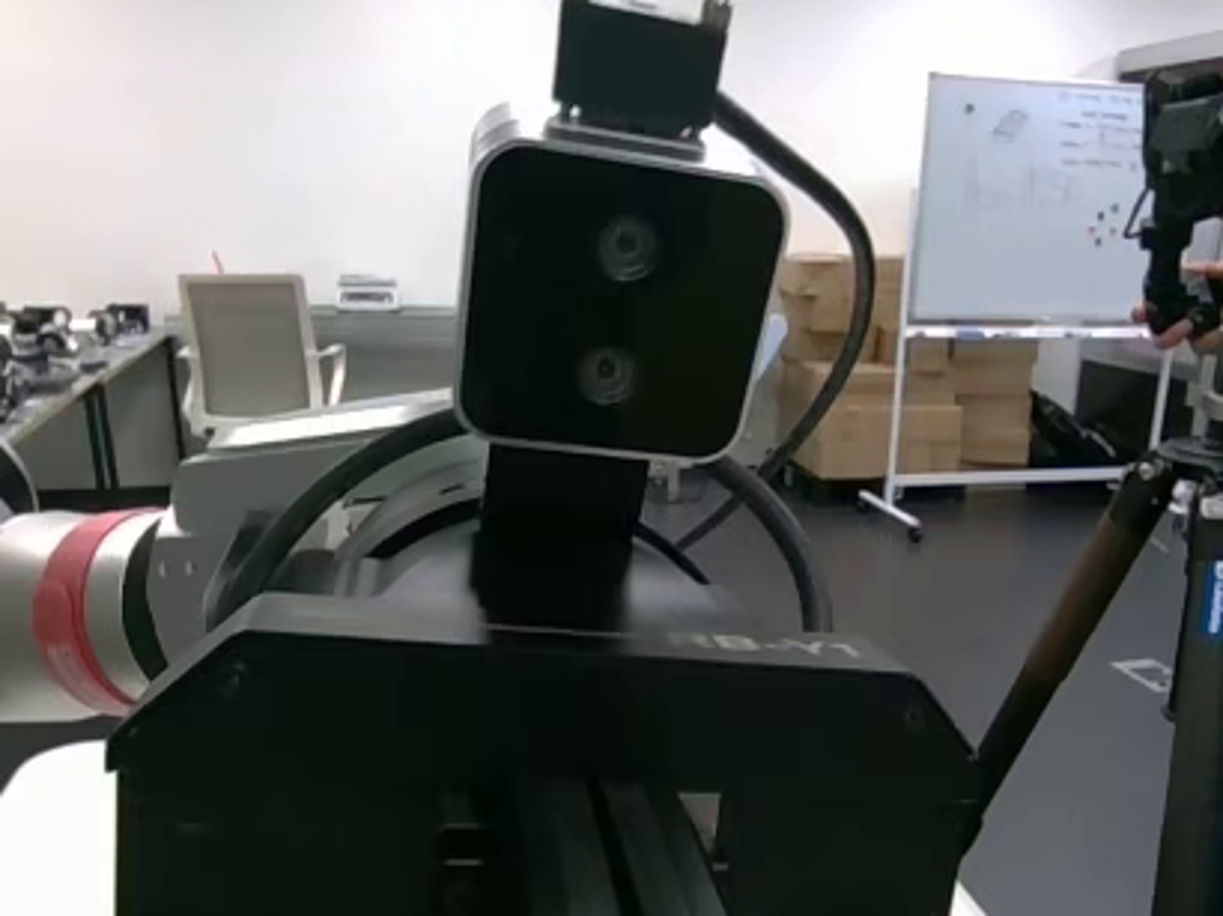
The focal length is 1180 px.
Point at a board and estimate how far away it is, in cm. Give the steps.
Location: (1006, 198)
Edges: (1027, 82), (1027, 317)
Apparent size = 317 - 82 = 235 px
Actual size: about 82.2 cm
Depth = focal length * actual size / apparent size = 1180 * 82.2 / 235 = 412.7 cm
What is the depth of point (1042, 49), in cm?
480.4
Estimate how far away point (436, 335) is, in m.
4.520
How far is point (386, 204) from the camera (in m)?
4.334
